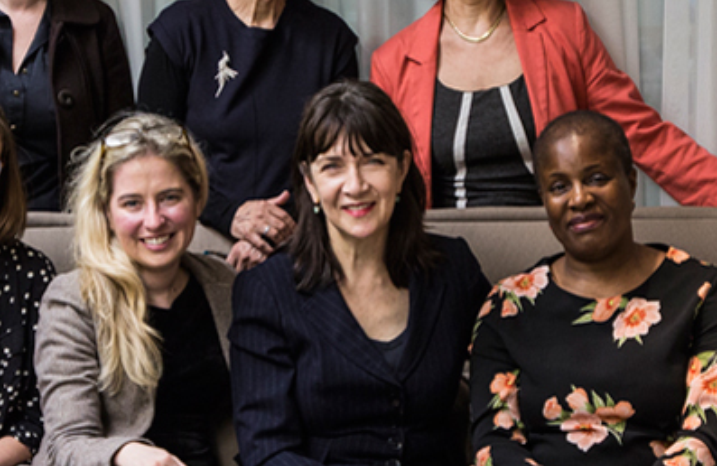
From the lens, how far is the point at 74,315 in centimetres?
206

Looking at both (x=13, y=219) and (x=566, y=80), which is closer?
(x=13, y=219)

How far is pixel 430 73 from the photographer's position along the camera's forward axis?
2792mm

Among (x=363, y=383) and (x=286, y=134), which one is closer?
(x=363, y=383)

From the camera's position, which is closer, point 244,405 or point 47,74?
point 244,405

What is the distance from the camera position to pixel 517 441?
200cm

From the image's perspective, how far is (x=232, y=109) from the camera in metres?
2.77

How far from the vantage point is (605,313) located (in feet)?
6.65

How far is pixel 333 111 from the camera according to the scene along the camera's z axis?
209 cm

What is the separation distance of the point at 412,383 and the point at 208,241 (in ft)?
2.49

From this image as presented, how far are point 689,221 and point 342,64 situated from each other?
925 mm

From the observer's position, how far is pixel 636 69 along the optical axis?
10.2 feet

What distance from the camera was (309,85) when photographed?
2796 millimetres

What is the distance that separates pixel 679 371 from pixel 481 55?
1.12 metres

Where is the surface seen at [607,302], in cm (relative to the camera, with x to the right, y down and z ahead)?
(44, 12, 204)

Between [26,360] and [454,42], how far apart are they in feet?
4.41

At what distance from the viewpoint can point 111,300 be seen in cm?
205

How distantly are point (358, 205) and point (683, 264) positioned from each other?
1.95 feet

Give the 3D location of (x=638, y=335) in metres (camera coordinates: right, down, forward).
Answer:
(0.48, 0.18, 1.99)

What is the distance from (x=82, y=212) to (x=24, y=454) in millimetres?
470

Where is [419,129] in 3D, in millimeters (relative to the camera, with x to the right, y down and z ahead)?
(148, -252, 2753)
